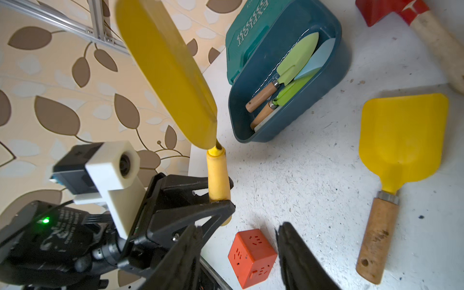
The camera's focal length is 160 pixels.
From the hand's current position, the lidless dark teal storage box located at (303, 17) is to the right.
Relative to the jaws, the side-to-side position of the wooden handle located at (384, 210) is 6.2 inches to the right.
The gripper's vertical error to the lidless dark teal storage box, expressed in its own frame, is 5.6 inches up.
